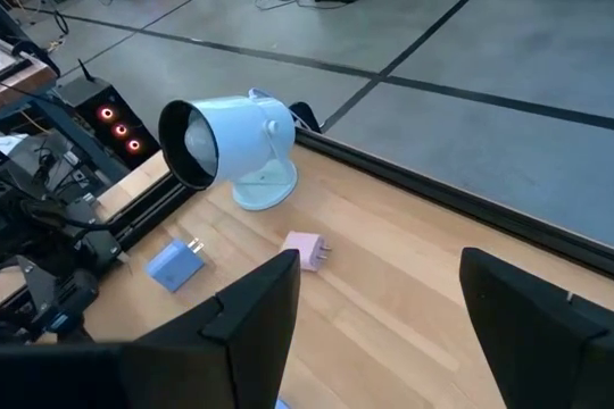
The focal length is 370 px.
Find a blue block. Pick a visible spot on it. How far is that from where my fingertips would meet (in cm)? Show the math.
Where the fingertips would meet: pixel (385, 266), depth ≈ 10.9 cm
Blue block: pixel (175, 265), depth ≈ 47.0 cm
Ahead = object depth − fingertip depth = 47.0 − 10.9 = 36.1 cm
Right of the fingertips ≈ -23.3 cm
Down from the fingertips ≈ 6.0 cm
Distance = √(ahead² + right² + down²) = √(36.1² + (-23.3)² + 6.0²) = 43.4 cm
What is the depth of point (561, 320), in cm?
6.4
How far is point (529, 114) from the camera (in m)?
1.731
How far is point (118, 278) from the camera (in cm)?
52.8
